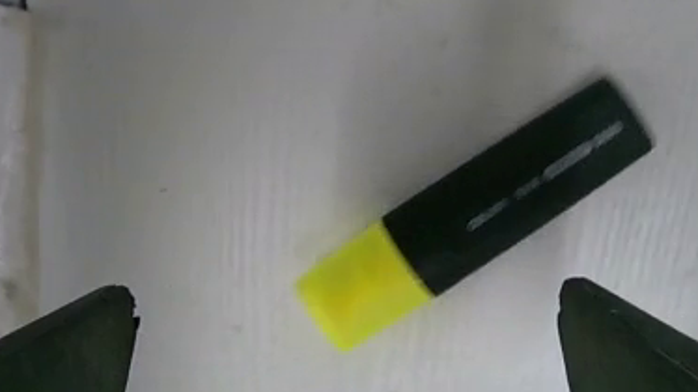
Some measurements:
how long is the highlighter actually, not in the image
(in inches) Roughly is fine. Number only.
4
For my lab report, what is the width of the highlighter in inches? Roughly is fine. Number only.
1
distance camera the highlighter
(in inches) Roughly is fine. Number only.
8
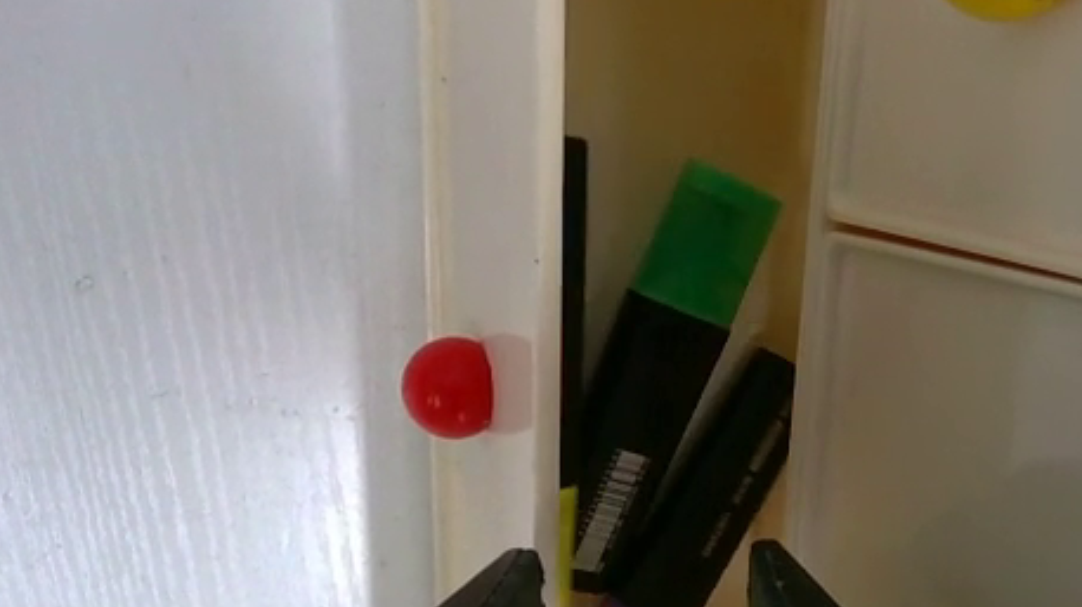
For my lab report, what is the width of the green cap in inches? Roughly is fine. Number only.
1
distance camera the green cap
(in inches) Roughly is fine. Number only.
8
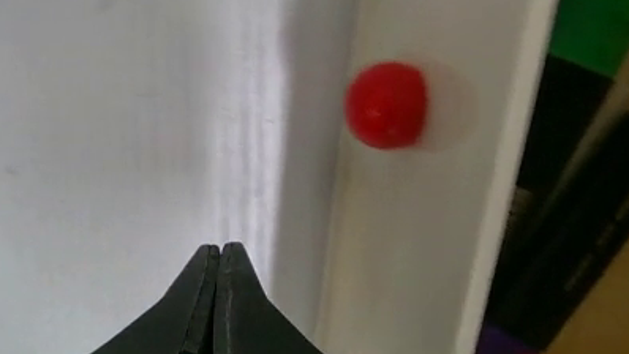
distance camera the small red knob
(in inches) Roughly is fine. Number only.
5
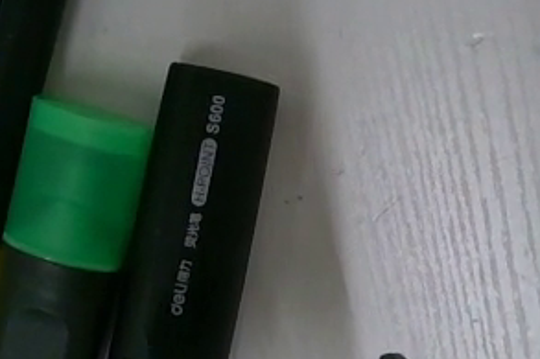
distance camera the green cap
(in inches) Roughly is fine. Number only.
6
